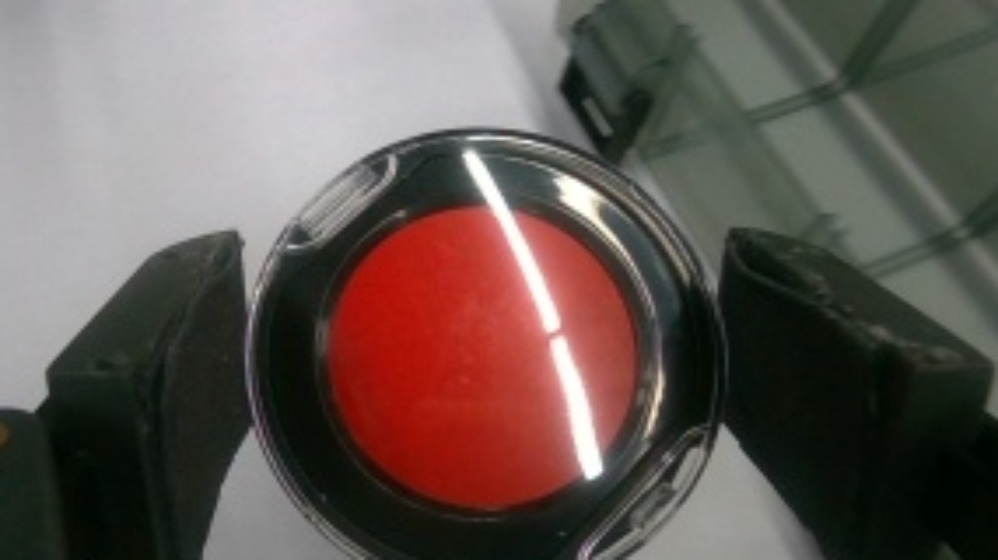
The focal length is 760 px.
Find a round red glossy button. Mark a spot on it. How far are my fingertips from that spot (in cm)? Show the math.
Where the fingertips would meet: pixel (486, 345), depth ≈ 11.2 cm
Round red glossy button: pixel (481, 344), depth ≈ 8.7 cm
Ahead = object depth − fingertip depth = 8.7 − 11.2 = -2.5 cm
Right of the fingertips ≈ -0.3 cm
Down from the fingertips ≈ -0.1 cm
Distance = √(ahead² + right² + down²) = √((-2.5)² + (-0.3)² + (-0.1)²) = 2.5 cm
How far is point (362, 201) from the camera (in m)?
0.091
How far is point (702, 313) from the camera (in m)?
0.088
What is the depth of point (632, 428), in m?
0.084
